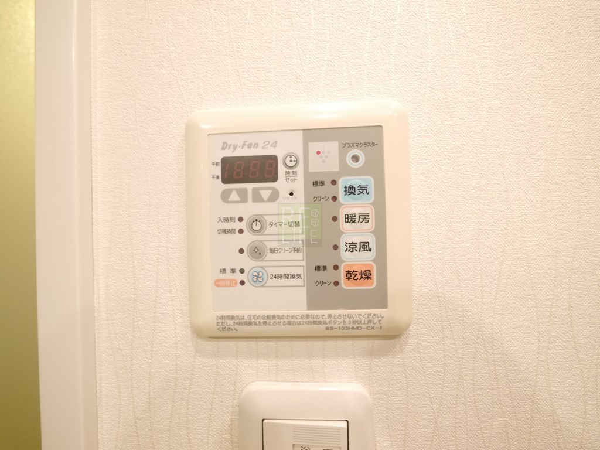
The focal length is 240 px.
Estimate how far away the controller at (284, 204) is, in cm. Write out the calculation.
Edge pixels: (301, 104), (301, 337)
Actual size ≈ 11.7 cm
Apparent size = 337 − 104 = 233 px
Depth = focal length × actual size ÷ apparent size = 240 × 11.7 ÷ 233 = 12.1 cm
